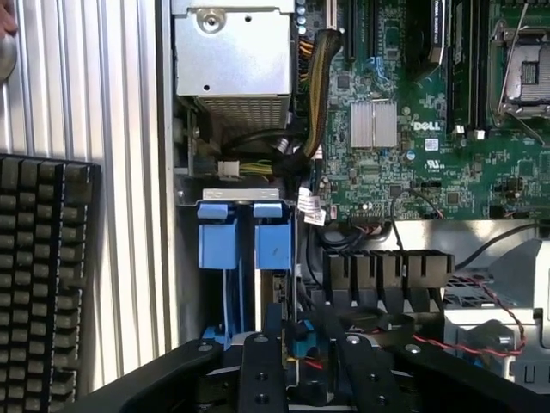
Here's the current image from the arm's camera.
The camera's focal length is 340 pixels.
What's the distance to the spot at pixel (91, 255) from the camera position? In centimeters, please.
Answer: 35.0 cm
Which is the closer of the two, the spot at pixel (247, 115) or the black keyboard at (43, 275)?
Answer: the spot at pixel (247, 115)
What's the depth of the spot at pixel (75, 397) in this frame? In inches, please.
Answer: 13.6 in
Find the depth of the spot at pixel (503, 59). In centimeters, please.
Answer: 32.8 cm
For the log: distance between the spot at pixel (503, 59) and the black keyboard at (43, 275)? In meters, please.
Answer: 0.495 m
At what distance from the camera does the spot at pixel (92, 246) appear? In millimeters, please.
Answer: 349 mm
